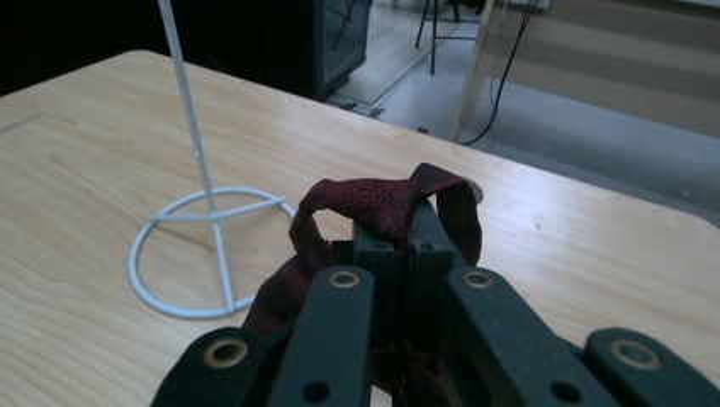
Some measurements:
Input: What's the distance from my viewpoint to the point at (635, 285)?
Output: 11.8 in
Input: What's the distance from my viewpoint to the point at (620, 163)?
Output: 62.9 in
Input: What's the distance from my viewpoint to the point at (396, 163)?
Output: 16.0 in
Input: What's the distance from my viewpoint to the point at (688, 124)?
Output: 47.2 in
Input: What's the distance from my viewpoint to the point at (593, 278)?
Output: 11.9 in
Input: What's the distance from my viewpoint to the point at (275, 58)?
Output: 61.4 in
